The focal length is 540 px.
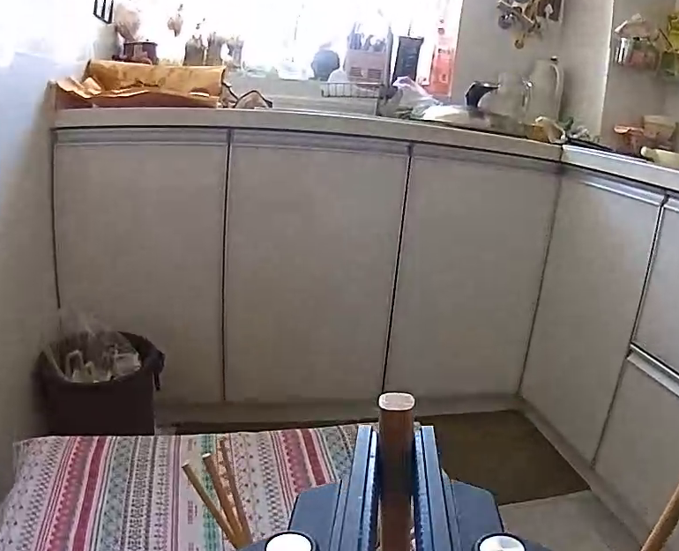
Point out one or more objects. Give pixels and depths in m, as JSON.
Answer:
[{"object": "striped cloth", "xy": [92, 511], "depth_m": 0.573}, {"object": "dark waste bin", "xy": [100, 394], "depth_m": 0.938}]

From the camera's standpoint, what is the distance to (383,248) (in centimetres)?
125.2

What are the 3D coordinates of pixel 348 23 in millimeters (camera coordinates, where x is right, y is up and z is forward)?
(14, 824, 1645)

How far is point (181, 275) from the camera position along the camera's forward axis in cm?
118.1

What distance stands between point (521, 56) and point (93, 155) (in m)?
1.394

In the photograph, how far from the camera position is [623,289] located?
1030 millimetres

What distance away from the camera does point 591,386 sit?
1.127 meters

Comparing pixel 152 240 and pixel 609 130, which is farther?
pixel 609 130

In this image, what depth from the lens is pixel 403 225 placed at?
4.079 feet

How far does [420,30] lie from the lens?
173.3 centimetres

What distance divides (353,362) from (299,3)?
1.193 metres

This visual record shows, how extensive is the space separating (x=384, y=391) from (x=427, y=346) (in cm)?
16.2

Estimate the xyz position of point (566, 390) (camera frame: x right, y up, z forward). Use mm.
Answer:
(551, -277, 1224)

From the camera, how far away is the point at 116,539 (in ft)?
1.766

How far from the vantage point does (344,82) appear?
5.138 feet

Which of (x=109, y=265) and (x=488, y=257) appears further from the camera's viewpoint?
(x=488, y=257)

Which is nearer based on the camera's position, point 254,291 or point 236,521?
point 236,521

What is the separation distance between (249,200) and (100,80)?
53.7cm
